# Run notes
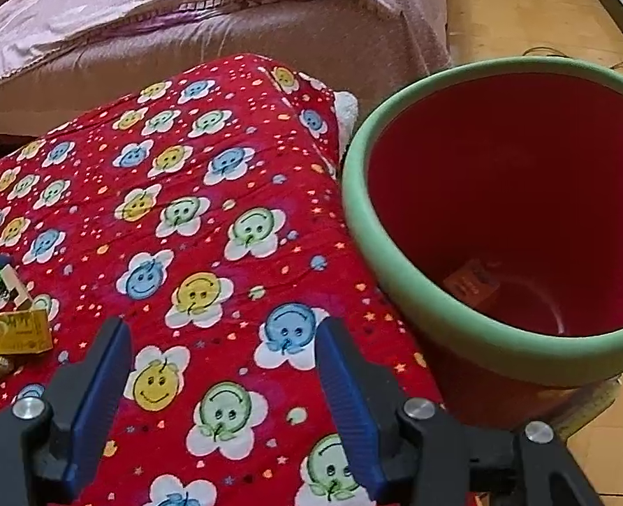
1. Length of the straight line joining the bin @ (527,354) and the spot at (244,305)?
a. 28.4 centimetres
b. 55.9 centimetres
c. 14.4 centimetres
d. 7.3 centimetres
c. 14.4 centimetres
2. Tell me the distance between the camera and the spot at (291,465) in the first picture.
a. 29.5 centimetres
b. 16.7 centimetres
b. 16.7 centimetres
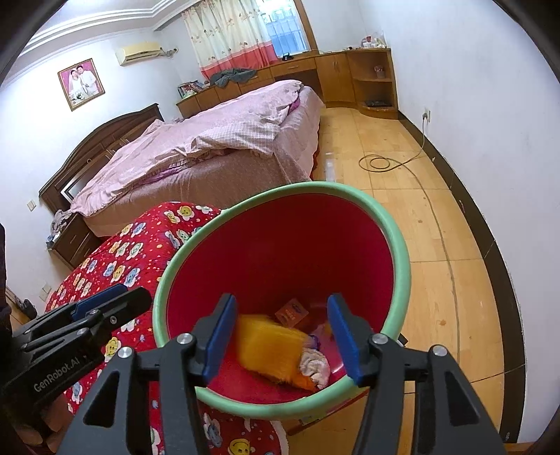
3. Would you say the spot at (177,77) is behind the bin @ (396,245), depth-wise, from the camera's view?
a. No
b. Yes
b. Yes
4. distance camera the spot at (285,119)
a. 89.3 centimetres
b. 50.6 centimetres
a. 89.3 centimetres
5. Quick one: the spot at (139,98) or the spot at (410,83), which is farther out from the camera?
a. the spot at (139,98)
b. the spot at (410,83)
a. the spot at (139,98)
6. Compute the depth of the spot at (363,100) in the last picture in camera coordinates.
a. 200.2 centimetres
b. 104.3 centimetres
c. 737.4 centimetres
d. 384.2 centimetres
a. 200.2 centimetres
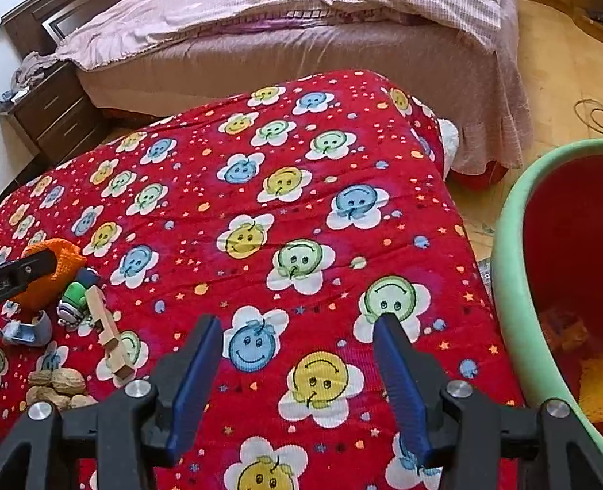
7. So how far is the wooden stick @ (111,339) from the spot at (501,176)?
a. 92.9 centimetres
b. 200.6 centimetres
a. 92.9 centimetres
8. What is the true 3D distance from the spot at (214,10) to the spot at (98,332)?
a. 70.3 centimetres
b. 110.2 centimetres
b. 110.2 centimetres
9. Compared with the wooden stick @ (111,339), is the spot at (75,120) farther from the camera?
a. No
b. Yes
b. Yes
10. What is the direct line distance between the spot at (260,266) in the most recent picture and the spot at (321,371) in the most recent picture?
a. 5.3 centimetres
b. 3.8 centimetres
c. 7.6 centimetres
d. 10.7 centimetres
c. 7.6 centimetres
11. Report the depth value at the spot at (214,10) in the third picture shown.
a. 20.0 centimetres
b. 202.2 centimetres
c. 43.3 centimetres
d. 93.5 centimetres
d. 93.5 centimetres
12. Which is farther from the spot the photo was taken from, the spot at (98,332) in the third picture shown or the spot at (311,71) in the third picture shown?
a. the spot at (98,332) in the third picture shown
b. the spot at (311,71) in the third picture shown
b. the spot at (311,71) in the third picture shown
